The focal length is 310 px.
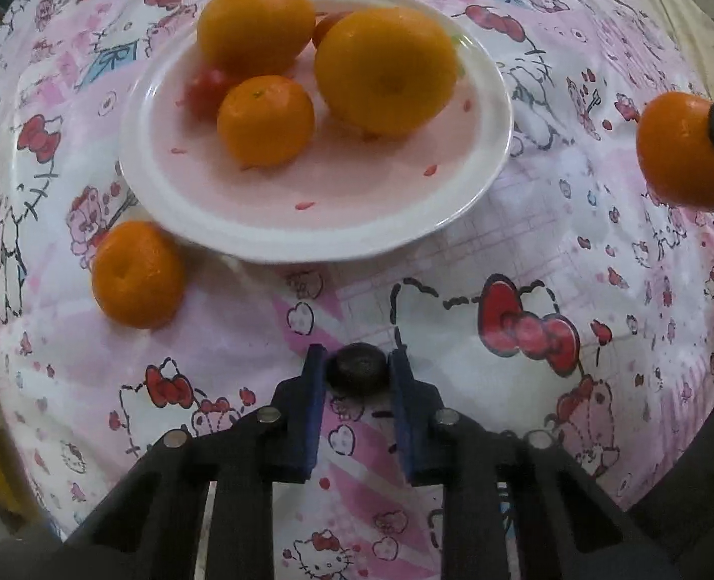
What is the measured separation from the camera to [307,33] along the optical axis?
0.115 metres

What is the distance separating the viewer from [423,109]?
112mm

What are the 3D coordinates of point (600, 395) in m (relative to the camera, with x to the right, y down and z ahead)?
(0.119, 0.053, 0.111)

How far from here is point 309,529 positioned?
0.338 ft

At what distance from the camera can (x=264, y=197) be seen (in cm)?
12.6

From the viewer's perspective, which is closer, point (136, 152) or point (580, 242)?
point (136, 152)

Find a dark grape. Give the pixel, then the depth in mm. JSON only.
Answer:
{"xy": [357, 369], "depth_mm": 115}

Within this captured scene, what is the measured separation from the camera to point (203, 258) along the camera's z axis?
12.2 centimetres

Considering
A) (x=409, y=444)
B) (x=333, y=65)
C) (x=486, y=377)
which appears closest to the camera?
(x=409, y=444)

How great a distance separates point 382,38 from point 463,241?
0.093 metres

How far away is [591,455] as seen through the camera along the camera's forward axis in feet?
0.353

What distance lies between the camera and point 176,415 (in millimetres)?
111

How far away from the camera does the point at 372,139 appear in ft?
0.444

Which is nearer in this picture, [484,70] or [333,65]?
[333,65]

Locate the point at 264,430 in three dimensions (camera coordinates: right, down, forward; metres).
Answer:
(-0.024, 0.037, 0.073)

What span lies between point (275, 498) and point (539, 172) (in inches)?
7.83

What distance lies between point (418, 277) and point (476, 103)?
96 mm

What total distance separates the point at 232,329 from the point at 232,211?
0.158ft
